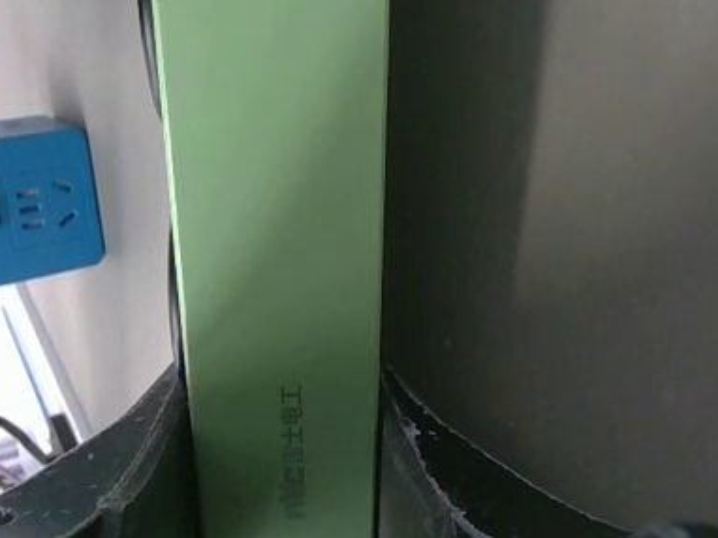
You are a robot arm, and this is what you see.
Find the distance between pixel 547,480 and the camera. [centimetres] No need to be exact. 12
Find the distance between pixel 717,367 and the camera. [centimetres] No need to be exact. 9
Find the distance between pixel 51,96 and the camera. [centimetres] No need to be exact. 33
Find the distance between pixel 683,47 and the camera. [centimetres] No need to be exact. 8
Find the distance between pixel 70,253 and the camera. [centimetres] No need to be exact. 30
